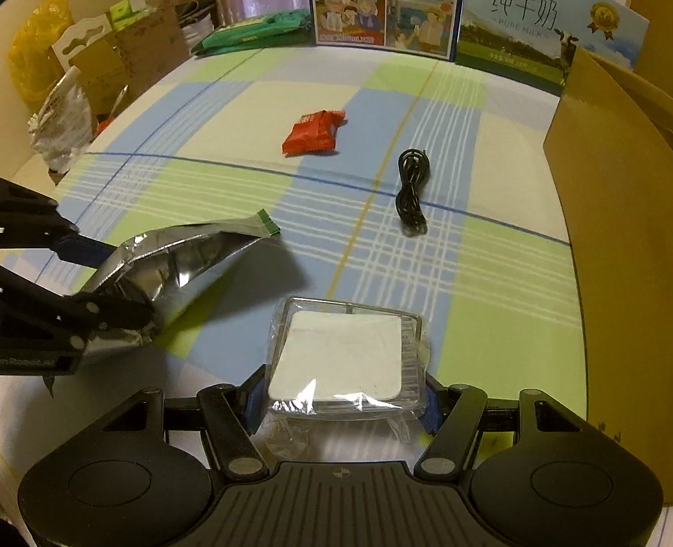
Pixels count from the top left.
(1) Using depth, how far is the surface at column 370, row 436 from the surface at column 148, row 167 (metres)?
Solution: around 0.329 m
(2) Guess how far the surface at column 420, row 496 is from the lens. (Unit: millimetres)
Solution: around 49 mm
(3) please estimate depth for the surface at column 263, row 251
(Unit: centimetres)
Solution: around 22.9 cm
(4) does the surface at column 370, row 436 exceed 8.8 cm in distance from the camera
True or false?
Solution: true
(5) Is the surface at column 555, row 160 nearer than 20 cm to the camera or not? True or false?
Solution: false
